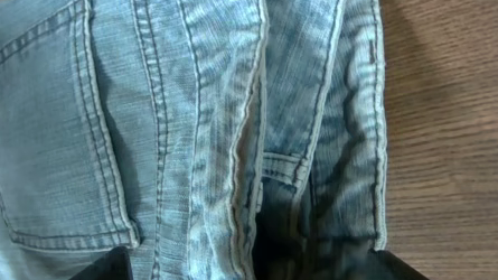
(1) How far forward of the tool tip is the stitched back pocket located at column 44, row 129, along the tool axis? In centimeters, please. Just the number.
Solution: 12.6
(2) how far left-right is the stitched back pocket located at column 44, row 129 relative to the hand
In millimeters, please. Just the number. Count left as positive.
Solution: 129
